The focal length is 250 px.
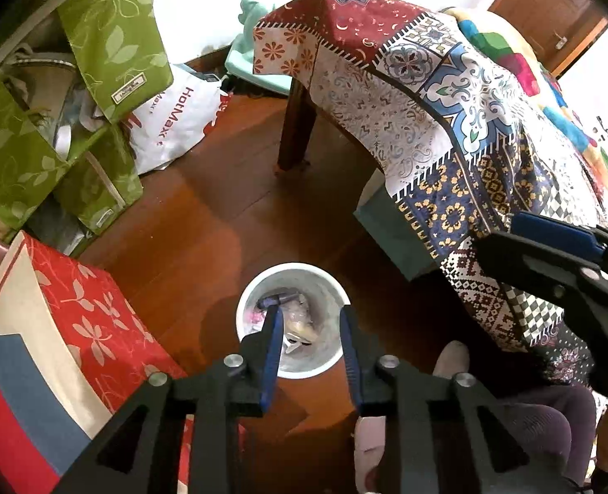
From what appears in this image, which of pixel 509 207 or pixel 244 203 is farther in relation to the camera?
pixel 244 203

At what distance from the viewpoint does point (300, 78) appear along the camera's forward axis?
35.8 centimetres

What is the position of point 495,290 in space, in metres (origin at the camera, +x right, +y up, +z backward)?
(0.280, -0.064, -0.291)

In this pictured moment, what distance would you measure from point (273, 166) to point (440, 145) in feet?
1.676

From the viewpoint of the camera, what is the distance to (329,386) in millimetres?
530

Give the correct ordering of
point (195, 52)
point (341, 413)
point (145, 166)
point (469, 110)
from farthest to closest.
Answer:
point (195, 52) > point (145, 166) > point (341, 413) > point (469, 110)

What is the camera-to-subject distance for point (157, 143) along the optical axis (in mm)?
540

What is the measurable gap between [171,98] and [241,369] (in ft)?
2.126

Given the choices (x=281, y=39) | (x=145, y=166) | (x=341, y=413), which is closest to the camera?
(x=281, y=39)

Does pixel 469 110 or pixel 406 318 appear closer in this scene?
pixel 469 110

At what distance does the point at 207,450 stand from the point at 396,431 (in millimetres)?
47

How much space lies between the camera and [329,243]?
635mm

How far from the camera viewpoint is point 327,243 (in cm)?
63.4

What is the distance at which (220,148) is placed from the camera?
659mm

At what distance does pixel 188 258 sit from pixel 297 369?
362 millimetres

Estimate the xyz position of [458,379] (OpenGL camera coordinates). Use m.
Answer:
(0.048, -0.042, -0.060)

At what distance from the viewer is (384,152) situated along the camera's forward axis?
30.2 cm

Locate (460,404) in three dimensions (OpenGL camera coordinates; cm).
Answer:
(4.4, -4.5, -5.1)

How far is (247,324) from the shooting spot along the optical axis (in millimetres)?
408

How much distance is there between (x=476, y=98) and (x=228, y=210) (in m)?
0.569

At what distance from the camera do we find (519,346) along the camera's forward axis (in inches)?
11.02

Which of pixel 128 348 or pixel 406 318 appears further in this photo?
pixel 406 318

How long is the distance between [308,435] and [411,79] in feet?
2.346
